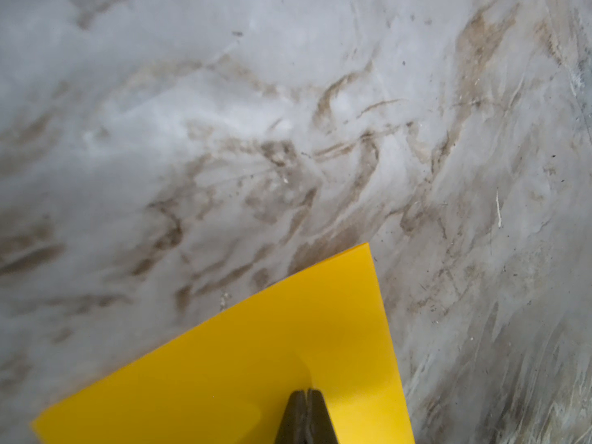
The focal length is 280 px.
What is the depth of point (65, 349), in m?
0.065
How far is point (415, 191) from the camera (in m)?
0.115
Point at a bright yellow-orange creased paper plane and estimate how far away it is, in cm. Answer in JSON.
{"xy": [177, 420], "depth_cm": 7.8}
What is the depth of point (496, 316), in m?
0.154
